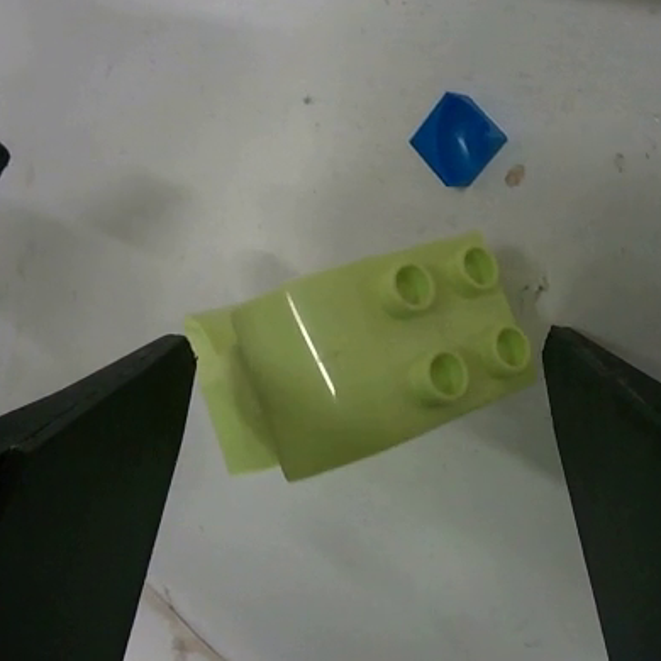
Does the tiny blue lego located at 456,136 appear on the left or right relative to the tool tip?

Right

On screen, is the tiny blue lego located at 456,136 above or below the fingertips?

Above

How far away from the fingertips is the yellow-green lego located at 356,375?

0.035 meters

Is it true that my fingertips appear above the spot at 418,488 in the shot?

Yes

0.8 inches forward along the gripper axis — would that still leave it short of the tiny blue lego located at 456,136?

Yes

